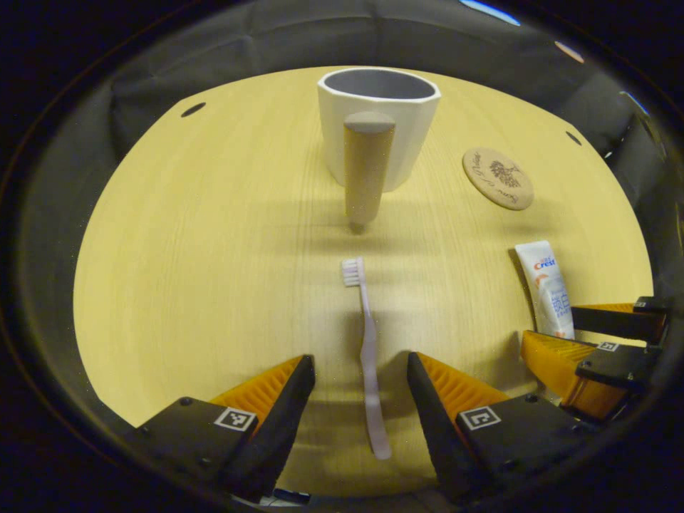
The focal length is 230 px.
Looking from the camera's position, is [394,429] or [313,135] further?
[313,135]

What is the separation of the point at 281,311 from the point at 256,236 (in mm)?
72

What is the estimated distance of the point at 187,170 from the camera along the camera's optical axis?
0.710 ft

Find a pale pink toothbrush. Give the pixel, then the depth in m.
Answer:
(367, 350), 0.145 m

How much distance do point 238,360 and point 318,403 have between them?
0.070 metres

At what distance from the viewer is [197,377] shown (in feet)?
0.449

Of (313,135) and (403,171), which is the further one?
(313,135)

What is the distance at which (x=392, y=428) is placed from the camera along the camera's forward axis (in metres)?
0.124

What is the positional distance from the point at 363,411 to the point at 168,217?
27.7 centimetres

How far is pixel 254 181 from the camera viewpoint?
200 millimetres

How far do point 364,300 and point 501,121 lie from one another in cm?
38.4

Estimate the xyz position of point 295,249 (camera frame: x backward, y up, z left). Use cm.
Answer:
(-17.4, 0.7, 3.6)

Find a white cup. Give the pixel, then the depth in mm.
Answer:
(378, 124), 83 mm

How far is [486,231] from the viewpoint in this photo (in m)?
0.177

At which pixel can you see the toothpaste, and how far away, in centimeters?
(546,285), 13.6 centimeters

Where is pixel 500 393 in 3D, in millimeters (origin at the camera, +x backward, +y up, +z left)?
(-71, -75, -76)

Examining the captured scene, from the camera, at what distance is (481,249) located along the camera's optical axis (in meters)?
0.171

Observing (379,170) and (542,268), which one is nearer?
(379,170)

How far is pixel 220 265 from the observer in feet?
0.558

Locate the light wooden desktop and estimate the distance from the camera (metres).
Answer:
(199, 272), 0.169 metres

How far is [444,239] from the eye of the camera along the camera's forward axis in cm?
17.5
